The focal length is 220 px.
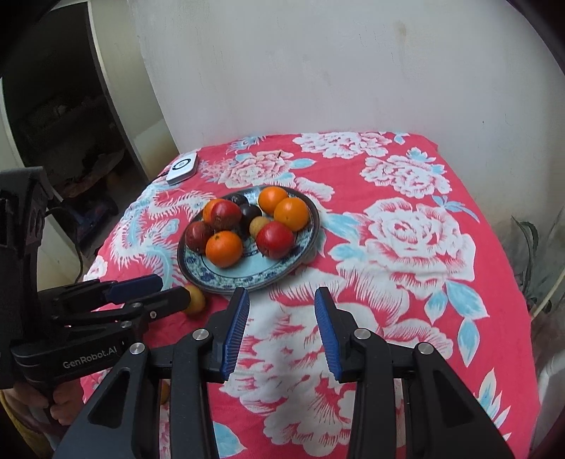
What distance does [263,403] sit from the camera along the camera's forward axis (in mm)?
113

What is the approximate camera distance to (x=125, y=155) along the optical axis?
2.114 metres

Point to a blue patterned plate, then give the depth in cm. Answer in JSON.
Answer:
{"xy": [226, 279], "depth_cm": 18.4}

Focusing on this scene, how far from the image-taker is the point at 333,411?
0.332ft

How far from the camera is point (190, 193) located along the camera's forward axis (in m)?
0.314

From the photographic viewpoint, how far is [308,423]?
99 millimetres

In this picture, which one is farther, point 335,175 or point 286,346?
point 335,175

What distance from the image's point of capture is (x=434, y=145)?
326 mm

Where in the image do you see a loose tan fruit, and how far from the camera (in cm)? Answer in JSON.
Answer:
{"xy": [197, 300], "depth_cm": 16.2}

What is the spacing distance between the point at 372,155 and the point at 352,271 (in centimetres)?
21.9

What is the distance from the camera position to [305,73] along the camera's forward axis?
30.5 cm

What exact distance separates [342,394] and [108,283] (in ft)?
0.654

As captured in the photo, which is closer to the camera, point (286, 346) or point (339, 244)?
point (286, 346)

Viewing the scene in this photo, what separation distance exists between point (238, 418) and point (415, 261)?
18.4cm

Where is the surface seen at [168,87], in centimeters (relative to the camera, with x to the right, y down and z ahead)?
(-24.9, -32.7, 33.9)

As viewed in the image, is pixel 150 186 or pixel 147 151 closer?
pixel 150 186

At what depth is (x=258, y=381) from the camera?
0.124 meters

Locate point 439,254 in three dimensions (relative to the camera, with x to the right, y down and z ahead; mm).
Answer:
(142, 16, 160)

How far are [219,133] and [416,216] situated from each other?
41.1cm
